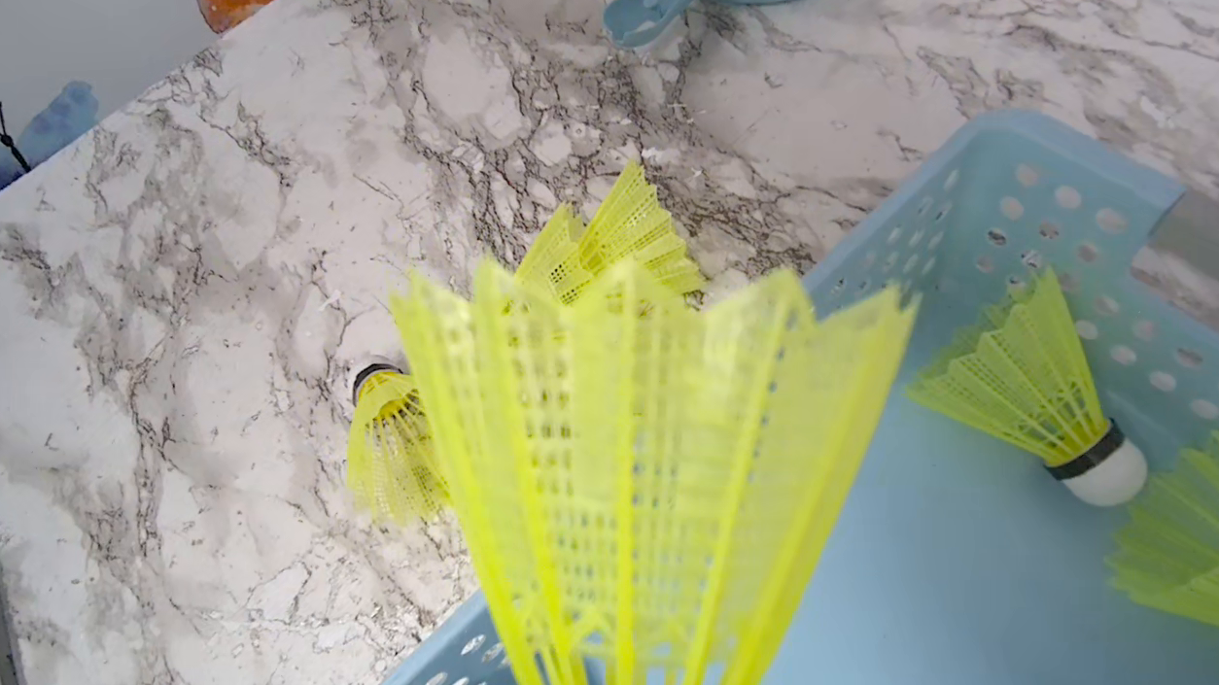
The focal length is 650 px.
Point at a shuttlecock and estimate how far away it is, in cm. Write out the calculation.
Location: (1010, 379)
Edge pixels: (977, 327), (1098, 505)
Apparent size = √((1098 − 977)² + (505 − 327)²) = 215 px
Physical size ≈ 7.9 cm
Depth = focal length × physical size / apparent size = 650 × 7.9 / 215 = 23.9 cm
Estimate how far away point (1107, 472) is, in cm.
22.9
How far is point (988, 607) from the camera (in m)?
0.237
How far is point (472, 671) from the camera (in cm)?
21.1
